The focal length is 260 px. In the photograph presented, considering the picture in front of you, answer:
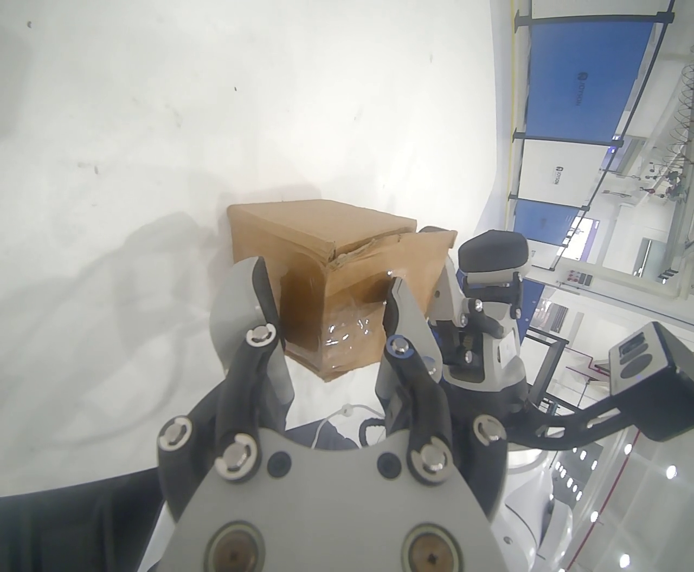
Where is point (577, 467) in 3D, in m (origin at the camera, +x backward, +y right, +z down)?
(-4.462, 4.548, 3.442)

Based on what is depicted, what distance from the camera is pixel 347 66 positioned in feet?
0.576

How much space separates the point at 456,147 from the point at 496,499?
43.9 cm

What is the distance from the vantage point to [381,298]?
0.430ft

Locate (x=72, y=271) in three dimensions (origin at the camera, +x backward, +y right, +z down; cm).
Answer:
(-10.1, -11.0, -0.6)

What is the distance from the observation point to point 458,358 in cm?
17.0

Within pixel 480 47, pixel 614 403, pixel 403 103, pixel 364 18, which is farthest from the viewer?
pixel 480 47

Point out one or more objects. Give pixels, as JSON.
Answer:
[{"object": "thin white cable", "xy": [348, 410]}]

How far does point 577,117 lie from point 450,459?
4.176 meters

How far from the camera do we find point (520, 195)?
4.292 m

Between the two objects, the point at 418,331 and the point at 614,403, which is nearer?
the point at 418,331

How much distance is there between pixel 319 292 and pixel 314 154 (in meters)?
0.119

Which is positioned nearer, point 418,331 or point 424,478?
point 424,478

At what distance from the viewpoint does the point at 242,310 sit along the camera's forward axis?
9.8cm

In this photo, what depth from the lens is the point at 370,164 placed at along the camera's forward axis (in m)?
0.234

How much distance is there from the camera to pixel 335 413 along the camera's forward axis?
0.363 meters

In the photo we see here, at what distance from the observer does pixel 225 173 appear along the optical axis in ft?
0.454

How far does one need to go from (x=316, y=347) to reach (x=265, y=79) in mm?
145
